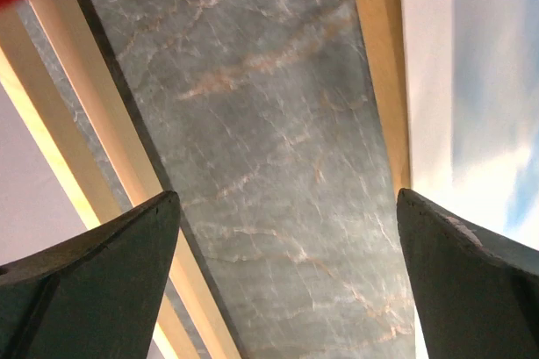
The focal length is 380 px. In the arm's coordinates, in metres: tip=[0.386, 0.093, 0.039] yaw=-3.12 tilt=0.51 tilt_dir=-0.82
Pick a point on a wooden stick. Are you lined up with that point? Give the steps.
Wooden stick: pixel (53, 3)
Where the gripper would land: (306, 164)
Error right in the picture ≈ -0.103 m
Error up in the picture ≈ 0.067 m
Picture right, in the arm's axes = (cos(yaw), sin(yaw)) = (cos(-3.12), sin(-3.12)) = (-1.000, -0.022)
Picture up, in the arm's axes = (-sin(yaw), cos(yaw)) = (0.022, -1.000)
Move = error right * picture right + error up * picture up = -0.103 * (-1.000, -0.022) + 0.067 * (0.022, -1.000) = (0.104, -0.065) m
Goal = tip + move = (0.386, 0.093) + (0.104, -0.065) = (0.490, 0.028) m
Distance to move = sqrt(0.104^2 + (-0.065)^2) = 0.123 m
Lined up (within 0.02 m)? 0.123 >= 0.02, so no
